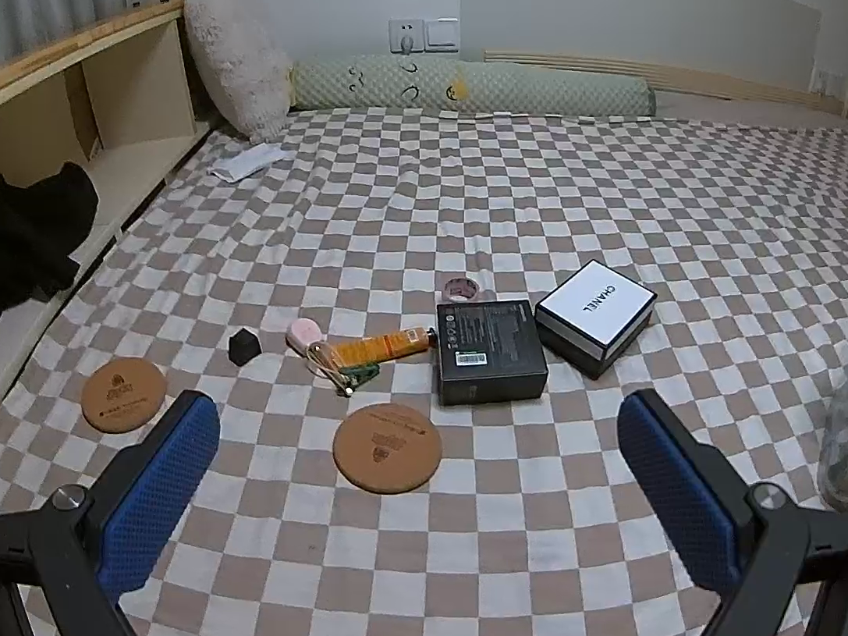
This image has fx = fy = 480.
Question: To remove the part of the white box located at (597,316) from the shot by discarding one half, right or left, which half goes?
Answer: right

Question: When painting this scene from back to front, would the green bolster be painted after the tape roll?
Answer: no

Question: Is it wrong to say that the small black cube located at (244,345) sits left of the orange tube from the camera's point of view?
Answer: no

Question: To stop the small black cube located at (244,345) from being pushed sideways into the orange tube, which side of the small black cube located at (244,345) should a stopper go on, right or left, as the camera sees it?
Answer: right

